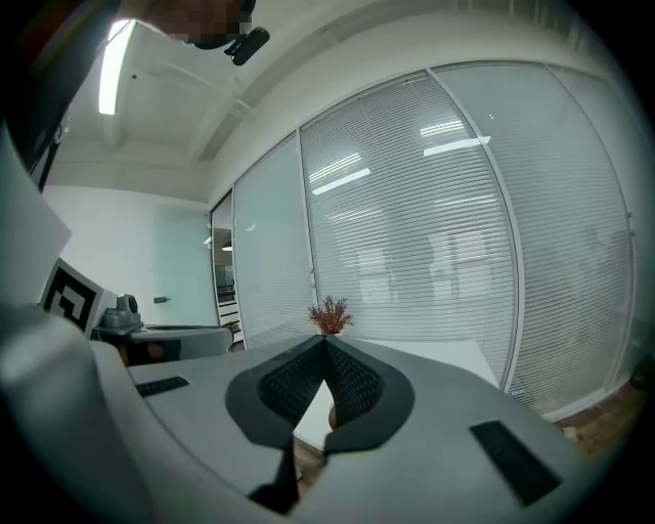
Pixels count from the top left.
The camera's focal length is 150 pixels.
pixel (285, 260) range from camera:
1.14 m
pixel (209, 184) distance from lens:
2.32 m
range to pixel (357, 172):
0.83 m
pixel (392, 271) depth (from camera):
0.74 m
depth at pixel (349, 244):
0.87 m
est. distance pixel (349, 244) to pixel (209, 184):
3.07 m
